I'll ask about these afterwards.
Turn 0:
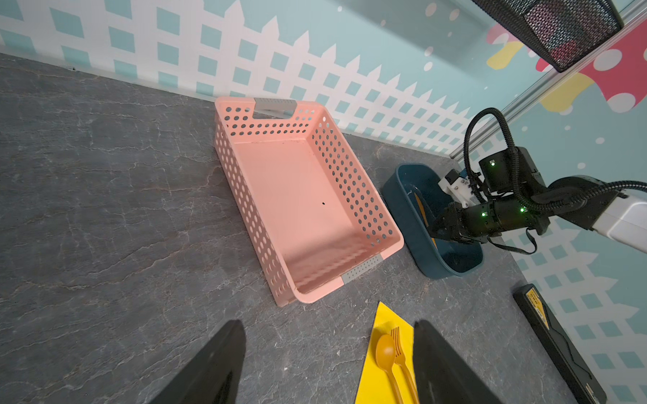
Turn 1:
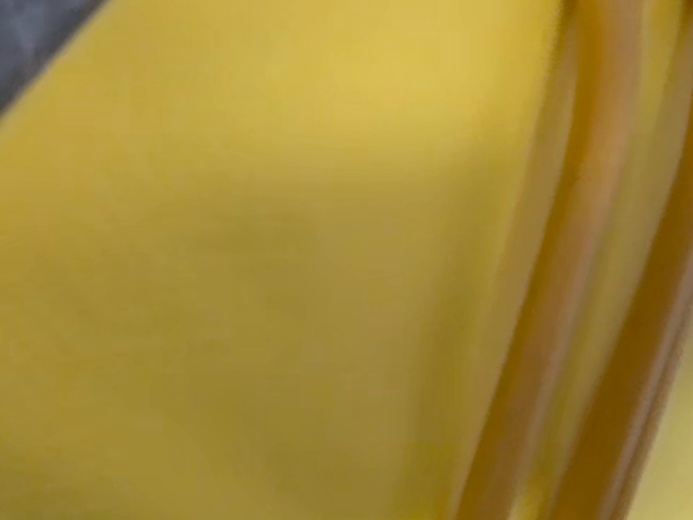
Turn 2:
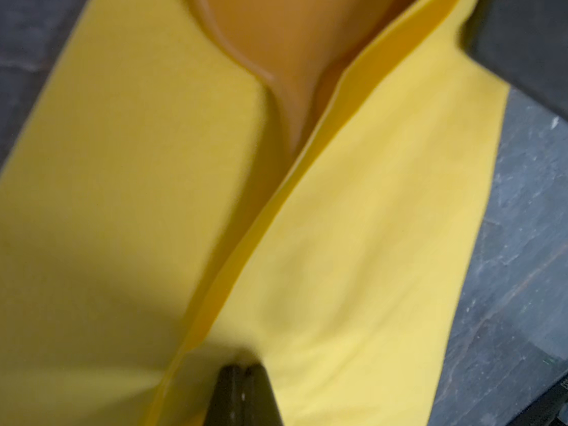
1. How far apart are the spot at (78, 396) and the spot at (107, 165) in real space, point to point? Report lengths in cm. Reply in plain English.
It comes to 5.0 cm.
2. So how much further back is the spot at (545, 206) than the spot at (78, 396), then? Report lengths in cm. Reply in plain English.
It's 10.1 cm farther away.
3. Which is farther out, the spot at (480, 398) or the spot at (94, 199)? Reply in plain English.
The spot at (480, 398) is farther.
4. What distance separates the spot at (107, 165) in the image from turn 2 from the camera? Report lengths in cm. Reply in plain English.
That's 5.7 cm.
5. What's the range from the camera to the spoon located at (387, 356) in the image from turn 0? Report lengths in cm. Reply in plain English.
Roughly 35.5 cm from the viewpoint.
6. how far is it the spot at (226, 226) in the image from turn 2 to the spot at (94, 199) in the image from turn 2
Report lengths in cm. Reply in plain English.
Around 2.8 cm, point to point.
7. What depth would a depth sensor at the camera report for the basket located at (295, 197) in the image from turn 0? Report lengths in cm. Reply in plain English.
About 43.0 cm.
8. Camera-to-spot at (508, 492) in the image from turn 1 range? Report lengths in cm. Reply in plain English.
Depth: 12.4 cm.
